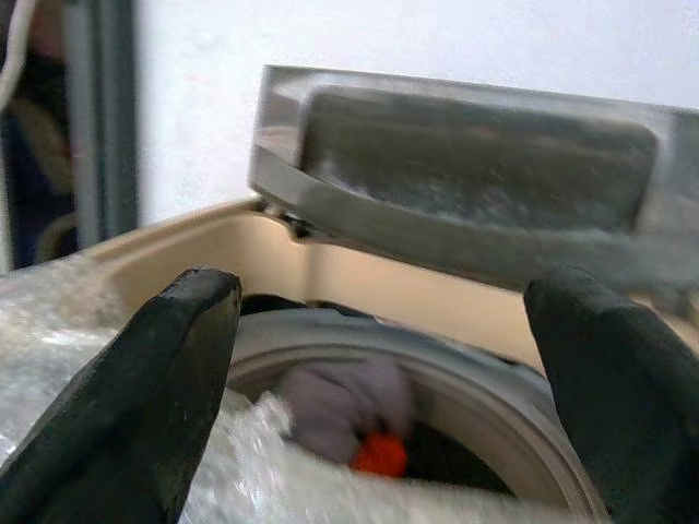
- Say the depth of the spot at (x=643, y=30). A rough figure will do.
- That's 431 millimeters.
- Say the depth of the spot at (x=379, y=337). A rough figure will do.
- That's 470 millimeters.
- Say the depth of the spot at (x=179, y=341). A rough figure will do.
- That's 67 millimeters.
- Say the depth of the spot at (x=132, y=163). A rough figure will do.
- That's 745 millimeters.
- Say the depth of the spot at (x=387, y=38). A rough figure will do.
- That's 529 millimeters.
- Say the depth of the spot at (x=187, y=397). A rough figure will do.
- That's 71 millimeters.
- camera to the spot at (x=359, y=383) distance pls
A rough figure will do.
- I'd estimate 436 millimeters.
